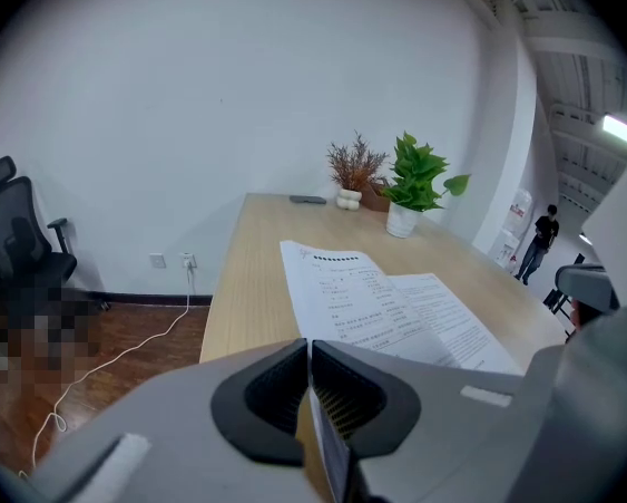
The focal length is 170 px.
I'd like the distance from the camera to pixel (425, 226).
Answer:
Close to 71.0 cm.
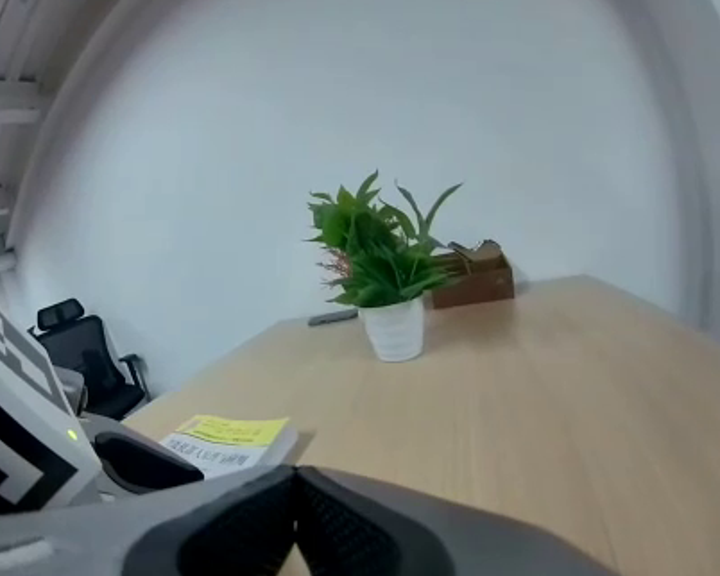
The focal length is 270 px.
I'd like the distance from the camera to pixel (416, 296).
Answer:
Close to 40.4 cm.
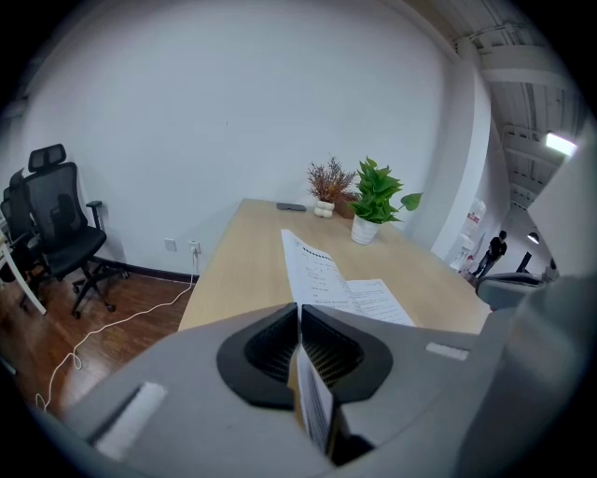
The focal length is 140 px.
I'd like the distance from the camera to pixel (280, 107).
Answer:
Close to 57.3 cm.
